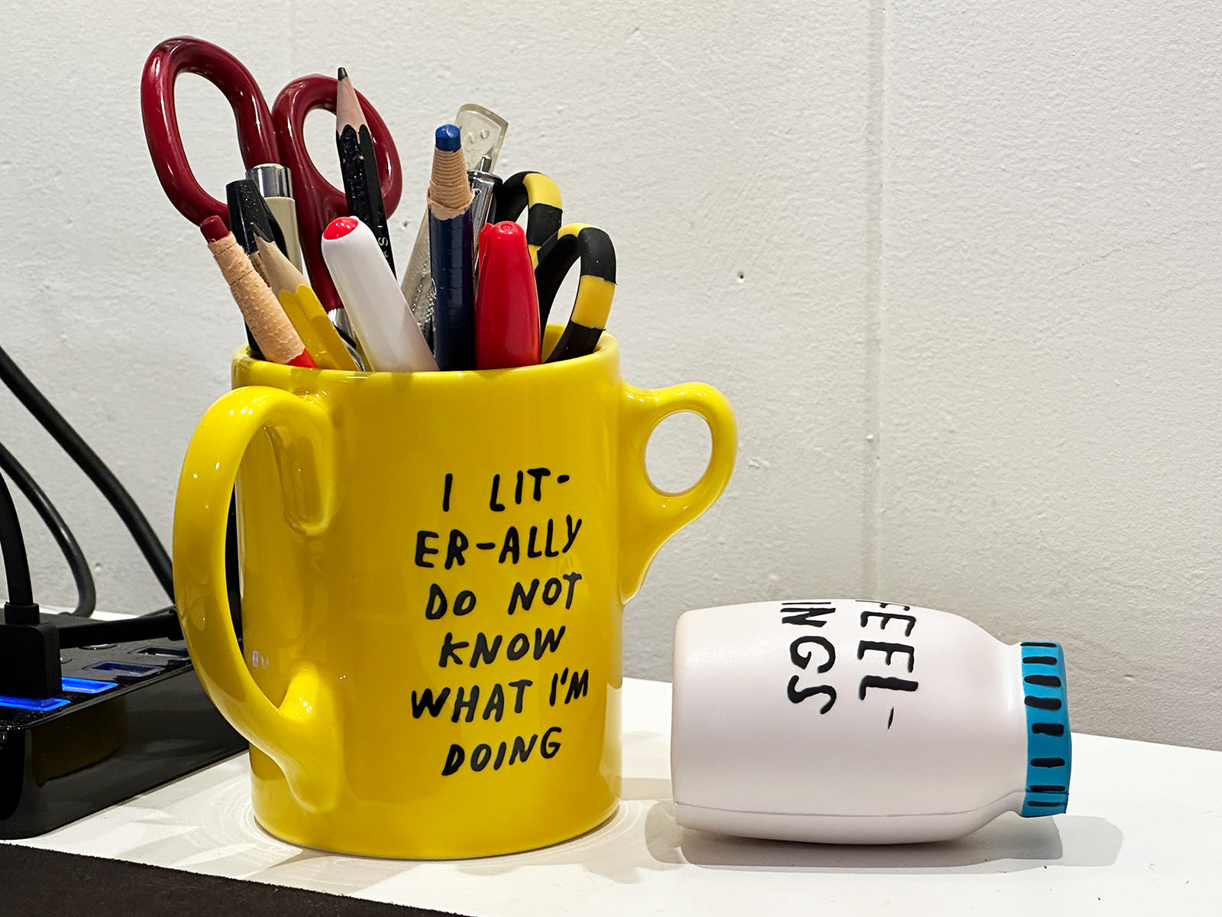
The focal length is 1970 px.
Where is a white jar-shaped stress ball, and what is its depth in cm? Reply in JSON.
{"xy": [861, 724], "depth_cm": 44.3}
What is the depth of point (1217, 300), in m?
0.539
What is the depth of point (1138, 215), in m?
0.545
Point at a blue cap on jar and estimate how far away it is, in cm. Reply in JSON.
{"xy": [1046, 730], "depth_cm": 44.3}
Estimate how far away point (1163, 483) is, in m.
0.553
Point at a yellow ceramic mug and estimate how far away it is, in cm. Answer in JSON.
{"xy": [428, 593], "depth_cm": 44.2}
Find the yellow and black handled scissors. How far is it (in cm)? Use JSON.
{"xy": [561, 258], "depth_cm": 46.3}
